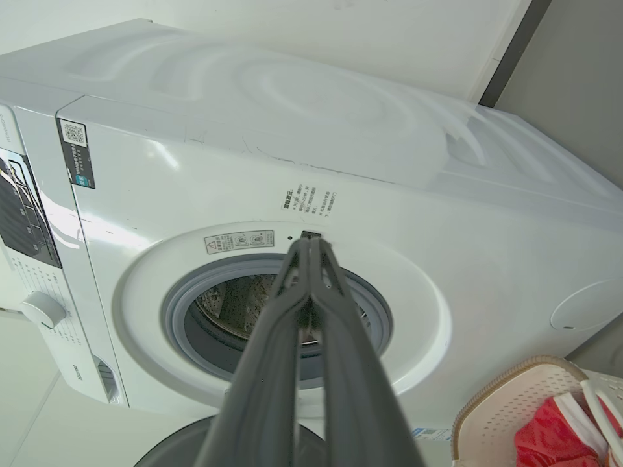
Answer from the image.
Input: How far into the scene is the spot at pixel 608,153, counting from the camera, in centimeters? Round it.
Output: Depth: 51 centimeters.
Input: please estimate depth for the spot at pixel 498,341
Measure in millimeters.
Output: It's 470 millimeters away.
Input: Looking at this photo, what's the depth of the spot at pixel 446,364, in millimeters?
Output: Around 502 millimeters.
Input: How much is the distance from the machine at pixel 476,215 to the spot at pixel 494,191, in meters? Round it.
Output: They're about 0.06 meters apart.
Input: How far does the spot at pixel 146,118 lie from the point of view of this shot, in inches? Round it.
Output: Close to 11 inches.
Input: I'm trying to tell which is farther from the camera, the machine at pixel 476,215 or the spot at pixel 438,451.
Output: The spot at pixel 438,451 is the farther one.
